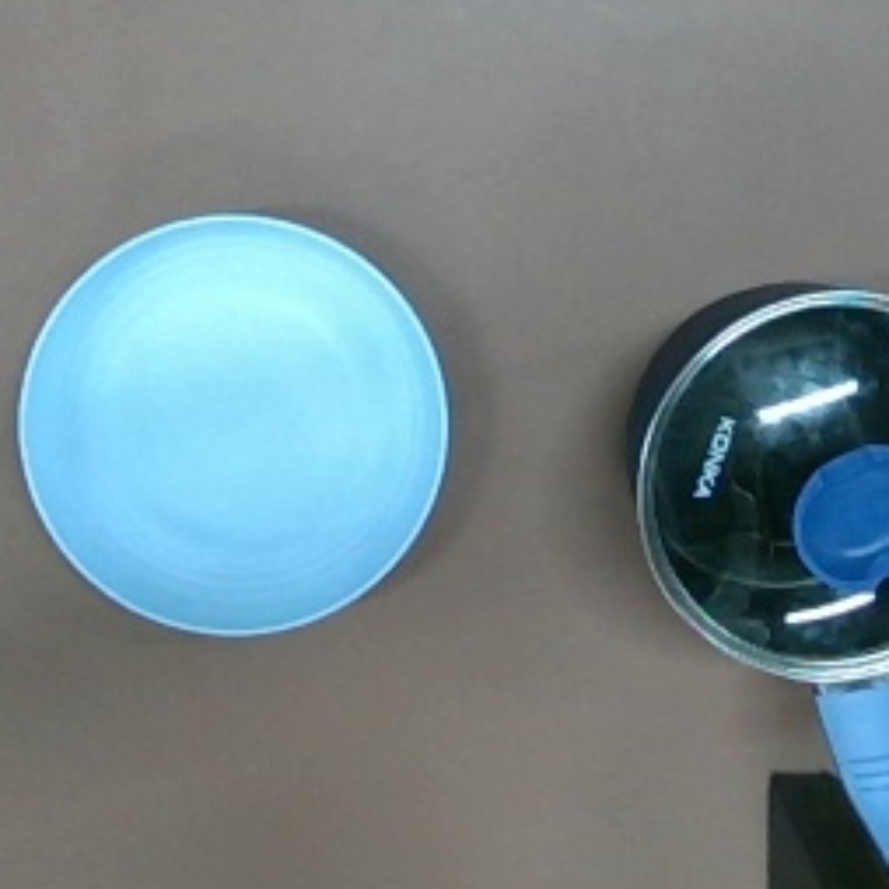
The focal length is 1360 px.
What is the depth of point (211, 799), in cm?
68.0
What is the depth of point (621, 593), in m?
0.669
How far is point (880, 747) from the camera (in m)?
0.615
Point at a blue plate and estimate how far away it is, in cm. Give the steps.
Pixel: (236, 411)
Endpoints: (84, 276), (383, 575)
Span in pixels = √((383 - 84)² + (575 - 276)²) = 423 px
Physical span ≈ 19.8 cm
Distance from the camera = focal length × physical span / span in pixels = 1360 × 19.8 / 423 = 63.7 cm
